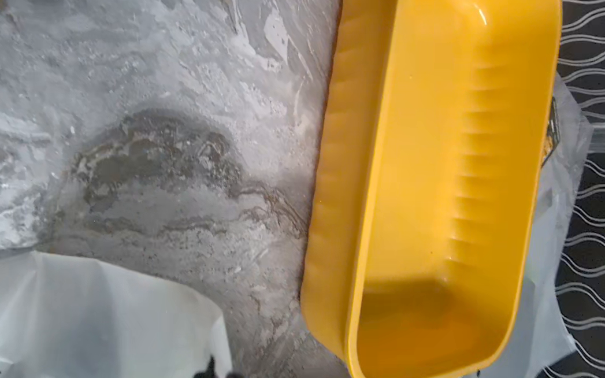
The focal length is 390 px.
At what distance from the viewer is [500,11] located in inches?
17.54

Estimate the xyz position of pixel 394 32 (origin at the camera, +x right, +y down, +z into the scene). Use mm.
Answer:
(56, -94, 262)

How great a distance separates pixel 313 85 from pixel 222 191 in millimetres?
113

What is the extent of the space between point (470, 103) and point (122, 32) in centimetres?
37.7

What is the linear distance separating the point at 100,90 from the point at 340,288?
0.648ft

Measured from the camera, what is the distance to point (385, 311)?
0.408 metres

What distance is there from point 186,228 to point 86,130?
0.088 m

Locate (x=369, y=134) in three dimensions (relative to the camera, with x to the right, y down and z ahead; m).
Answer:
(0.041, -0.034, 0.269)

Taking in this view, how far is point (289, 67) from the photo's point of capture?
29.9 centimetres

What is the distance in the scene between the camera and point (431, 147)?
437mm

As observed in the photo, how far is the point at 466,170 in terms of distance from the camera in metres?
0.466

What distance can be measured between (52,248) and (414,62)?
35.0 centimetres

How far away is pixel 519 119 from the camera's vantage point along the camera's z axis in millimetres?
441

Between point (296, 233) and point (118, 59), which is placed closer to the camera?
point (118, 59)

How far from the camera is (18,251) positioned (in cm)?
18.5

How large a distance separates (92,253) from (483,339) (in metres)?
0.375

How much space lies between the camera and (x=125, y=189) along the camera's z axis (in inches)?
8.74

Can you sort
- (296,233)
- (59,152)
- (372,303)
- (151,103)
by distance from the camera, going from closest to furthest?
1. (59,152)
2. (151,103)
3. (296,233)
4. (372,303)

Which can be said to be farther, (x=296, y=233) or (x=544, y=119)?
(x=544, y=119)

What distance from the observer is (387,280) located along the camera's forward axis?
1.349 ft

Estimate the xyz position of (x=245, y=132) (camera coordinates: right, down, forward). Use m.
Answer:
(-0.043, -0.039, 0.278)

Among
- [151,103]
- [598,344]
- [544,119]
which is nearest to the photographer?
[151,103]

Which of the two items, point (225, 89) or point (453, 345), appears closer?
point (225, 89)
